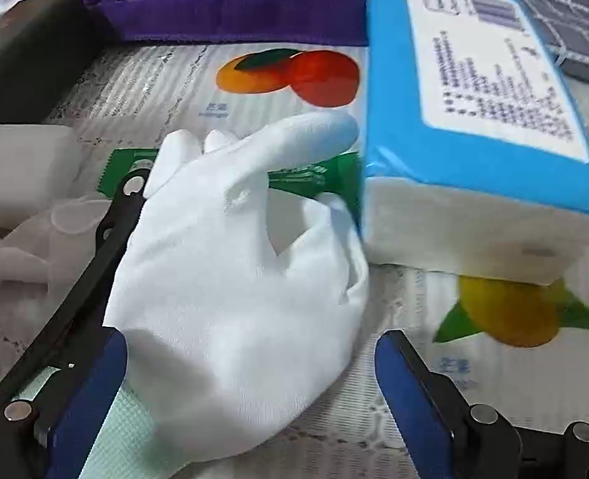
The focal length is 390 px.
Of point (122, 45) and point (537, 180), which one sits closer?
point (537, 180)

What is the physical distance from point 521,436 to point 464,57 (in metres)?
0.126

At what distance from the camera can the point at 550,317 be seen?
0.133 m

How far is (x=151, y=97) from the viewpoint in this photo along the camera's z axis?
0.211 meters

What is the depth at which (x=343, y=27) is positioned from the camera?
0.213 m

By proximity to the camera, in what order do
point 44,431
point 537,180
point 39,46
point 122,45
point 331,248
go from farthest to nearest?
point 122,45
point 39,46
point 331,248
point 537,180
point 44,431

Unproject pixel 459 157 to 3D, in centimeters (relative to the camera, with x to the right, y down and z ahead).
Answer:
(4.8, -2.3, 10.4)

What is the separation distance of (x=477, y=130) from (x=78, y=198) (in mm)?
183

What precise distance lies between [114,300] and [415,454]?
3.85 inches

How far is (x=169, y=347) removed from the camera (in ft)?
0.356

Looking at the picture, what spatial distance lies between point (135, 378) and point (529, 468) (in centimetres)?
10.8

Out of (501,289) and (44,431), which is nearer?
(44,431)

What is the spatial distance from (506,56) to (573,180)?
0.061 metres

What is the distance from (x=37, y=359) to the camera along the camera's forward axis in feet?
0.393

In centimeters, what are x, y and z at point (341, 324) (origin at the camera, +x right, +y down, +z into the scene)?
(1.6, 2.7, 12.3)

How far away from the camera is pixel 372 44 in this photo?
13.5 cm

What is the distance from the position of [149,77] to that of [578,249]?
250 millimetres

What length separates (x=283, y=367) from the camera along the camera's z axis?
0.375 feet

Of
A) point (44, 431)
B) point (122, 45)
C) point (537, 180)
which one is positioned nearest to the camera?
point (44, 431)

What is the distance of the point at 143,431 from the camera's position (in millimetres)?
100

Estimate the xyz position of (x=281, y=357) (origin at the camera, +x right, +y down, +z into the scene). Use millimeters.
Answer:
(-3, 36, 115)

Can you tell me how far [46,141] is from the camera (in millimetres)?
154
